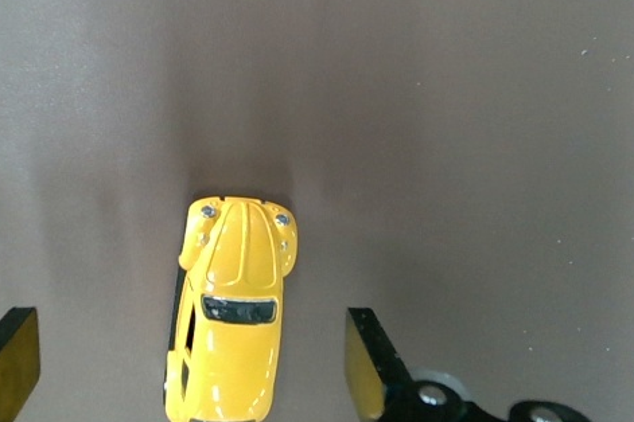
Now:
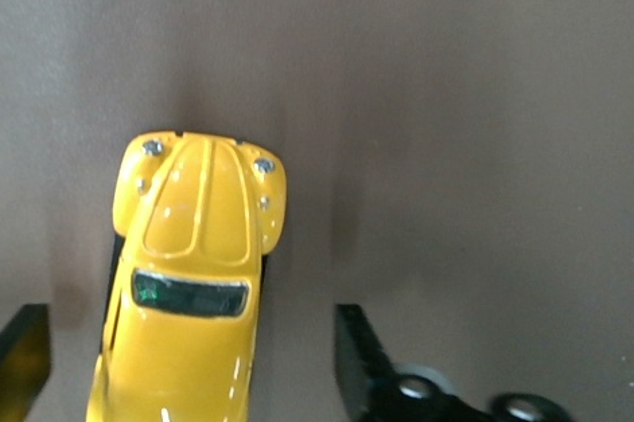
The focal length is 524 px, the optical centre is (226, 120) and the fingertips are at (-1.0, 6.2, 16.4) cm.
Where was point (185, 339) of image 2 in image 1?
[238, 339]
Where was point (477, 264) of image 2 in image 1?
[425, 272]
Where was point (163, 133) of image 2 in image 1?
[211, 198]
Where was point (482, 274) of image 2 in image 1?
[429, 280]
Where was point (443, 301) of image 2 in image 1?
[403, 300]
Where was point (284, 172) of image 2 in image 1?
[295, 222]
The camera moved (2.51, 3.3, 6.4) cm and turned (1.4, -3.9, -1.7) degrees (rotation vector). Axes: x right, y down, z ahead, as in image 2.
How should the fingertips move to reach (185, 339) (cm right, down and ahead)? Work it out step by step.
Match in image 1: (238, 339)
Lens distortion: small
With the camera's turn undone = (238, 339) rotated by (-1.4, 3.9, 1.7) degrees = (267, 356)
Shift in x = 267 − 185 = 82 px
Pixels from centre = 267 − 226 = 41 px
Depth = (focal length × move right − pixels from centre × move ahead) / shift = (524 × 2.51 − 41 × 6.4) / 82 = (1315.24 − 262.4) / 82 = 1052.84 / 82 = 12.8 cm
Right of the camera = (x − centre x) × depth / focal length = (185 − 226) × 12.8 / 524 = -1.0 cm
Down from the camera = (y − centre y) × depth / focal length = (339 − 120) × 12.8 / 524 = 5.3 cm
From the fingertips = (right, down, depth) − fingertips = (-1.0, 5.3, 12.8) − (-1.0, 6.2, 16.4) = (0.0, -0.9, -3.6) cm
Between the fingers? maybe
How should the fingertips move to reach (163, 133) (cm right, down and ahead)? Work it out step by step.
Match in image 1: (211, 198)
Lens distortion: small
With the camera's turn undone = (211, 198) rotated by (-1.4, 3.9, 1.7) degrees = (244, 211)
Shift in x = 244 − 163 = 81 px
Pixels from centre = 244 − 226 = 18 px
Depth = (focal length × move right − pixels from centre × move ahead) / shift = (524 × 2.51 − 18 × 6.4) / 81 = (1315.24 − 115.2) / 81 = 1200.04 / 81 = 14.8 cm
Right of the camera = (x − centre x) × depth / focal length = (163 − 226) × 14.8 / 524 = -1.8 cm
Down from the camera = (y − centre y) × depth / focal length = (133 − 120) × 14.8 / 524 = 0.4 cm
From the fingertips = (right, down, depth) − fingertips = (-1.8, 0.4, 14.8) − (-1.0, 6.2, 16.4) = (-0.8, -5.8, -1.6) cm
Between the fingers? no
